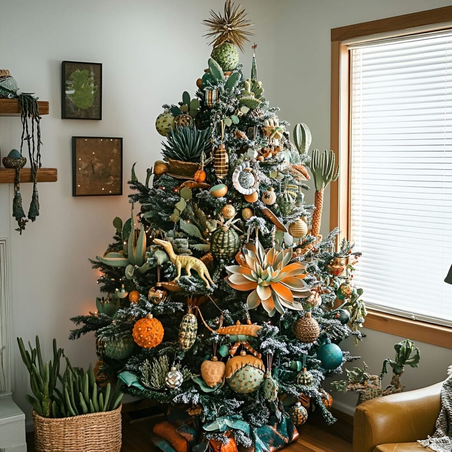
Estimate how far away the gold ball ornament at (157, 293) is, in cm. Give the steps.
Opposite edges: (149, 301), (165, 289)
Real span ≈ 9.0 cm
Apparent span = √((165 - 149)² + (301 - 289)²) = 20 px
Focal length ≈ 560 px
Depth = focal length × real span / apparent span = 560 × 9.0 / 20 = 252.0 cm
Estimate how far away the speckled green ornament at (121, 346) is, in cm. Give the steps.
Opposite edges: (105, 348), (133, 348)
Real span ≈ 13.2 cm
Apparent span = 133 - 105 = 28 px
Depth = focal length × real span / apparent span = 560 × 13.2 / 28 = 264.0 cm
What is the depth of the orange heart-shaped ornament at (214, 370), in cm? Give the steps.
Opposite edges: (214, 356), (213, 387)
Real span ≈ 14.3 cm
Apparent span = √((214 - 213)² + (387 - 356)²) = 31 px
Depth = focal length × real span / apparent span = 560 × 14.3 / 31 = 258.3 cm
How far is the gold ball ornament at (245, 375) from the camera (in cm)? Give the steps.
Opposite edges: (243, 352), (243, 394)
Real span ≈ 19.1 cm
Apparent span = 394 - 352 = 42 px
Depth = focal length × real span / apparent span = 560 × 19.1 / 42 = 254.7 cm
